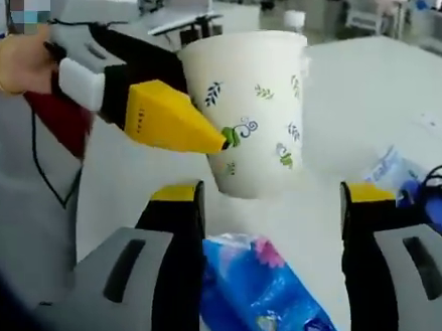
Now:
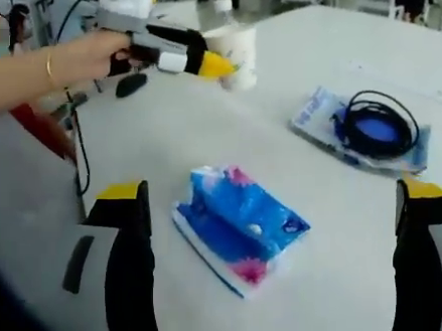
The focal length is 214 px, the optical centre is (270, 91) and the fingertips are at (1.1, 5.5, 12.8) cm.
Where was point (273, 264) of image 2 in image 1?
out of view
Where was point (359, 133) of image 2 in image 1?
[426, 218]
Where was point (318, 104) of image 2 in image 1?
[386, 169]
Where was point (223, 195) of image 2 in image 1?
[240, 276]
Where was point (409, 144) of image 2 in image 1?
out of view
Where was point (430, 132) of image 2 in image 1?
out of view
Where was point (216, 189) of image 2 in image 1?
[235, 265]
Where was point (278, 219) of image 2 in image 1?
[301, 316]
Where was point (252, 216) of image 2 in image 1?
[270, 308]
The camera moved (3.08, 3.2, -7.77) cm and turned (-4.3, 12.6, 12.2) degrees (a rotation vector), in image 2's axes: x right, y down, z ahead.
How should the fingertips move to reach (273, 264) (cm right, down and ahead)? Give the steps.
In image 1: out of view, so can't triangulate
Depth by eye ≈ 15.5 cm
Right of the camera ≈ 0.2 cm
Down from the camera ≈ 16.6 cm
Offset = (right, down, depth) - fingertips = (0.2, 16.6, 15.5) - (1.1, 5.5, 12.8) = (-0.9, 11.1, 2.7) cm
Between the fingers? no
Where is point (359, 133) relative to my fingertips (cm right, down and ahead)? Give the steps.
In image 1: (426, 218)
Lens distortion: too large to triangulate
Depth by eye ≈ 26.1 cm
Right of the camera ≈ 11.7 cm
Down from the camera ≈ 5.6 cm
Offset = (right, down, depth) - fingertips = (11.7, 5.6, 26.1) - (1.1, 5.5, 12.8) = (10.6, 0.1, 13.3) cm
Between the fingers? no
